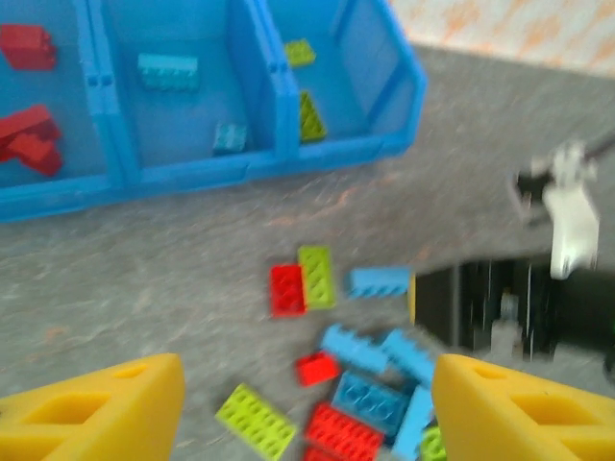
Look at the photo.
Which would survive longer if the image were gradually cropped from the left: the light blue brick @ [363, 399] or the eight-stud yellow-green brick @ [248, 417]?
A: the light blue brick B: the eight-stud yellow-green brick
A
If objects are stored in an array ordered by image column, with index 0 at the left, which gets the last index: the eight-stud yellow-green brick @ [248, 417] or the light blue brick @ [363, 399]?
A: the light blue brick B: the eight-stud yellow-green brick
A
